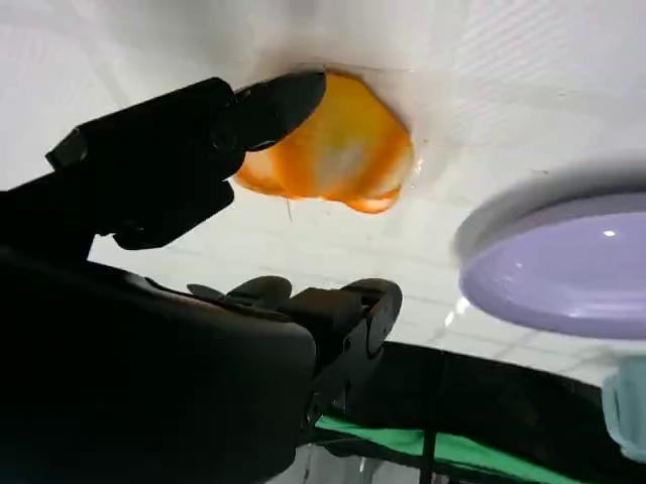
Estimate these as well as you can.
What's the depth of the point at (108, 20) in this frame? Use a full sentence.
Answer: In this image, the depth of the point at (108, 20) is roughly 7.5 in.
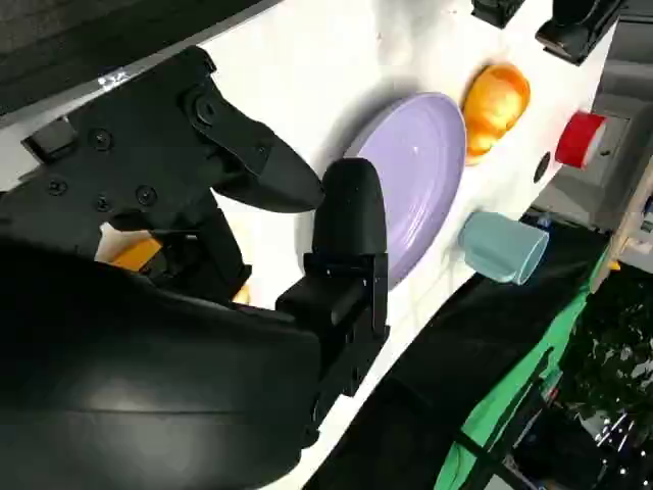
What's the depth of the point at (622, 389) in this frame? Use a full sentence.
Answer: In this image, the depth of the point at (622, 389) is roughly 138.5 in.
